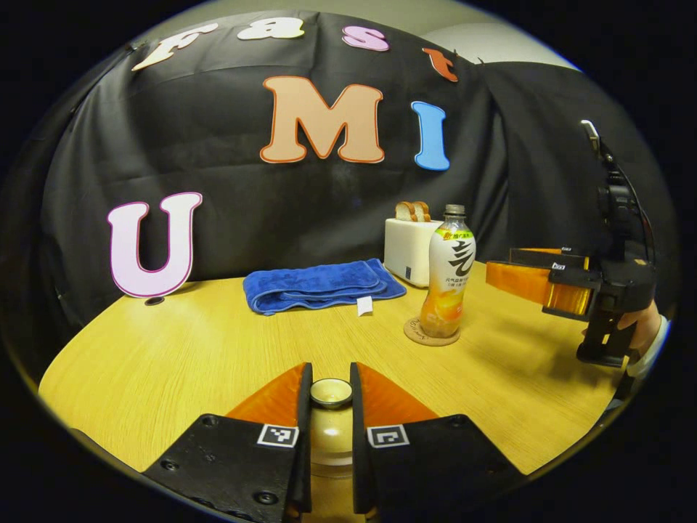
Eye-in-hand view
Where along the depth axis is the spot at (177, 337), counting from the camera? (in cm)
about 28.7 centimeters
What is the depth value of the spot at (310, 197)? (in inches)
about 25.0 inches
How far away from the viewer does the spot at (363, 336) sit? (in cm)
about 33.9 centimeters
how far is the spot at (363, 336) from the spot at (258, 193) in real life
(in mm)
about 496 millimeters
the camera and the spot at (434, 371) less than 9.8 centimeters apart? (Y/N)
N
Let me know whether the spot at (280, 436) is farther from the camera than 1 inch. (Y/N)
Y
